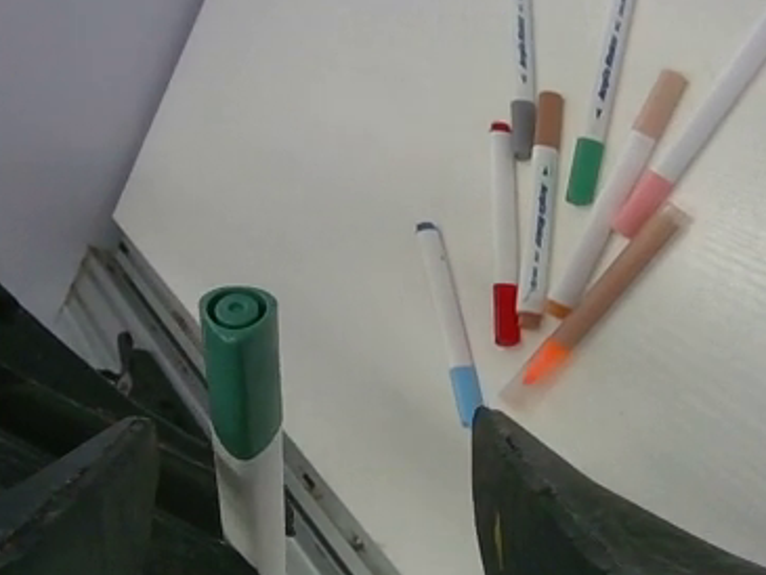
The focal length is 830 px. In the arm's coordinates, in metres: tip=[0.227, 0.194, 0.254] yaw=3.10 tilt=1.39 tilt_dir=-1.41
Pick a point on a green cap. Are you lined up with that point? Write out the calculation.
Green cap: at (238, 315)
Going straight down, the gripper lands at: (312, 429)
Error right in the image ~ 0.013 m, ignoring height (the point only appears left of the landing spot because of the viewpoint)
Error up in the image ~ 0.011 m
Image right, in the arm's axes = (cos(yaw), sin(yaw)) = (cos(3.10), sin(3.10)) = (-0.999, 0.042)
Image up, in the arm's axes = (-sin(yaw), cos(yaw)) = (-0.042, -0.999)
Move = error right * image right + error up * image up = 0.013 * (-0.999, 0.042) + 0.011 * (-0.042, -0.999) = (-0.013, -0.010) m
Target = tip + move = (0.227, 0.194) + (-0.013, -0.010) = (0.214, 0.184) m
Length of the move = sqrt((-0.013)**2 + (-0.010)**2) = 0.016 m
Lined up (within 0.02 m)? 0.016 < 0.02, so yes
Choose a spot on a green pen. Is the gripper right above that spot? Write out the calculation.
Green pen: at (586, 160)
Going straight down, the gripper lands at: (312, 429)
Error right in the image ~ -0.054 m, ignoring height (the point only appears right of the landing spot because of the viewpoint)
Error up in the image ~ 0.189 m
Image right, in the arm's axes = (cos(yaw), sin(yaw)) = (cos(3.10), sin(3.10)) = (-0.999, 0.042)
Image up, in the arm's axes = (-sin(yaw), cos(yaw)) = (-0.042, -0.999)
Move = error right * image right + error up * image up = -0.054 * (-0.999, 0.042) + 0.189 * (-0.042, -0.999) = (0.046, -0.191) m
Target = tip + move = (0.227, 0.194) + (0.046, -0.191) = (0.273, 0.003) m
Length of the move = sqrt(0.046**2 + (-0.191)**2) = 0.196 m
Lined up (within 0.02 m)? 0.196 >= 0.02, so no
